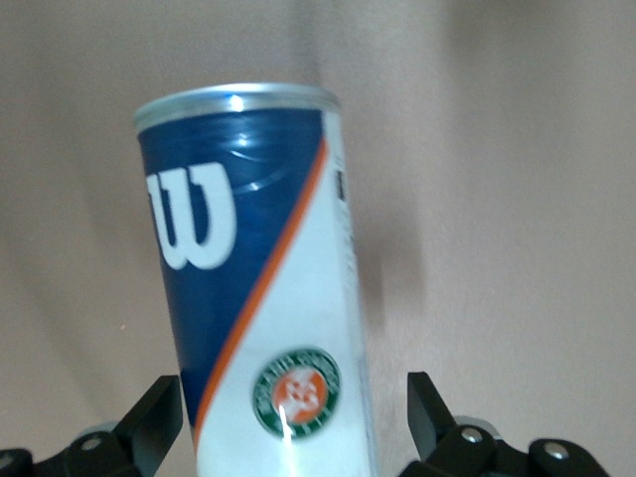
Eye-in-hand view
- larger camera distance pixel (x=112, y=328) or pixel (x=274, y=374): pixel (x=112, y=328)
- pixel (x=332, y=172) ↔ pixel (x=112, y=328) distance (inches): 5.9
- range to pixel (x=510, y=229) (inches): 7.4
